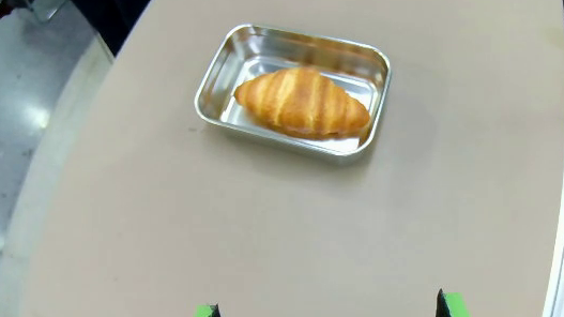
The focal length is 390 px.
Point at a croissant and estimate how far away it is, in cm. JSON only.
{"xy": [298, 103], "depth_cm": 39.0}
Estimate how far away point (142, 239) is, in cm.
39.9
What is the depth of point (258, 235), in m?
0.393
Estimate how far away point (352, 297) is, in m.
0.373
